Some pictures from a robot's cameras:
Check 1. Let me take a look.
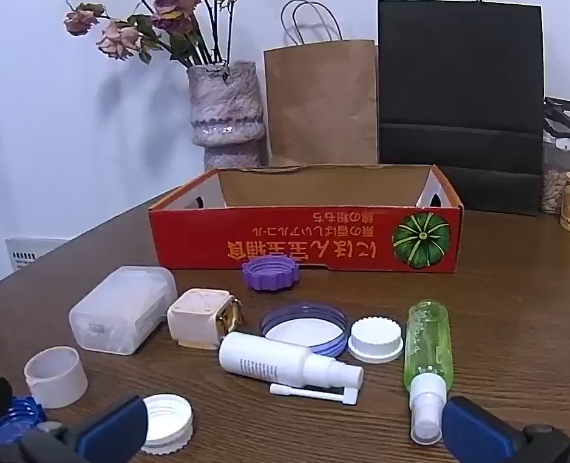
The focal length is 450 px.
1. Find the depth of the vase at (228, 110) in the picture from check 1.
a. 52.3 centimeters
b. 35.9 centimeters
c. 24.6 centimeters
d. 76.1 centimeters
d.
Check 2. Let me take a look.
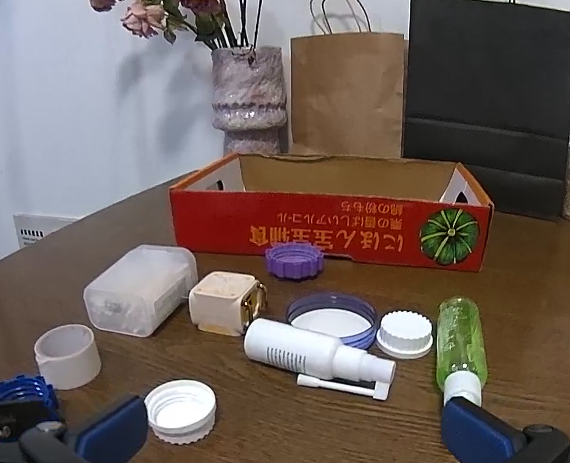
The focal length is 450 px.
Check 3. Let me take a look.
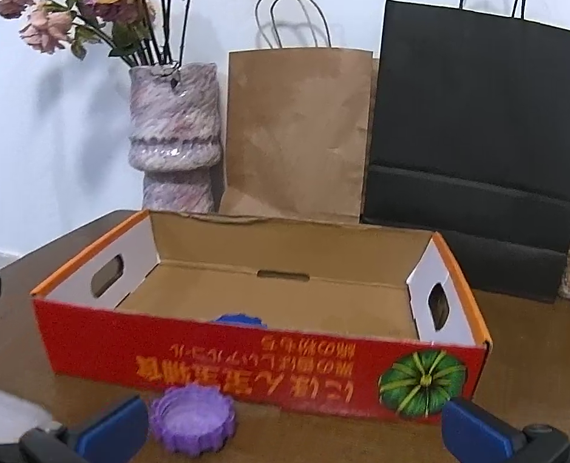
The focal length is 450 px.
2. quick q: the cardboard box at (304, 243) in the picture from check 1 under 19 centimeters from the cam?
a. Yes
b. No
b.
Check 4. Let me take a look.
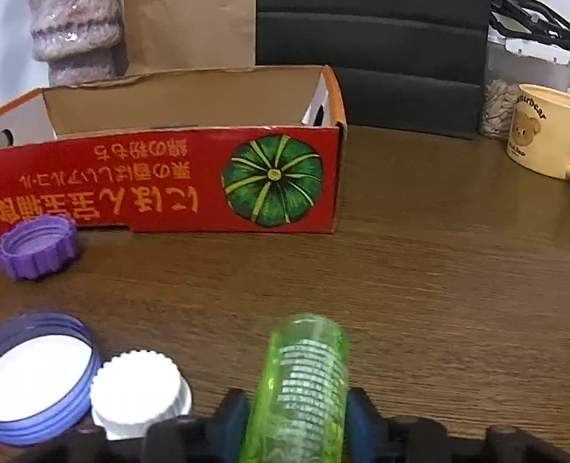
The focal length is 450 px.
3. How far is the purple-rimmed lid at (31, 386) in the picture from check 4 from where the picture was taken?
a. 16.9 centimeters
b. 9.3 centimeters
a.
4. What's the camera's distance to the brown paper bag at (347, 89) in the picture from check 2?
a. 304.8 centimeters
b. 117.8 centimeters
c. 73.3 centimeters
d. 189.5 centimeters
c.
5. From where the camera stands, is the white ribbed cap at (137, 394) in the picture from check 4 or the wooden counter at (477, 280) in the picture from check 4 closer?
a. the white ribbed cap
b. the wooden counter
a.
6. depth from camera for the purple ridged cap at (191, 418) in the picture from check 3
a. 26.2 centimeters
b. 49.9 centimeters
a.
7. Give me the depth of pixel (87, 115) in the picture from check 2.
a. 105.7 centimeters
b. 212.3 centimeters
a.
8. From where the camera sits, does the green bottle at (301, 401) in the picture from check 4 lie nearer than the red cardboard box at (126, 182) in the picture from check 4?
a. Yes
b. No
a.
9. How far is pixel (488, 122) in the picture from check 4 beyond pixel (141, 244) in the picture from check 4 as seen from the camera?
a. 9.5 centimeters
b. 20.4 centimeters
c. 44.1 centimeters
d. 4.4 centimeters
b.
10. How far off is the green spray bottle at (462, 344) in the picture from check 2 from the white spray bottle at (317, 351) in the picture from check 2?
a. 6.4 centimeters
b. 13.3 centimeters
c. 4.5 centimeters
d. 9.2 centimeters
d.
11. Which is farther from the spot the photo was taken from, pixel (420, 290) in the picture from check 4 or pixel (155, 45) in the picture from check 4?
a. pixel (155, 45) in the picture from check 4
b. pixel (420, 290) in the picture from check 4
a.
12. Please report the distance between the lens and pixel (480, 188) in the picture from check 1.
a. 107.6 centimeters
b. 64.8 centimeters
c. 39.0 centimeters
b.
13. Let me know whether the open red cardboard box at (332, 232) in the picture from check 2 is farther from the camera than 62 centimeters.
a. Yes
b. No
b.
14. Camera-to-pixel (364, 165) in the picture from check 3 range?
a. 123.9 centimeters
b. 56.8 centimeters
b.
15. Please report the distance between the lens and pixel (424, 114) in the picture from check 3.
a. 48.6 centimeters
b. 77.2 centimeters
a.
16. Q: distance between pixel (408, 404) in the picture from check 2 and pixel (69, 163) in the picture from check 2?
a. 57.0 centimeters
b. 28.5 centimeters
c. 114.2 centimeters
c.
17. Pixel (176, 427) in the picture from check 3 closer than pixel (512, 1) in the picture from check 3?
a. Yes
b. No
a.
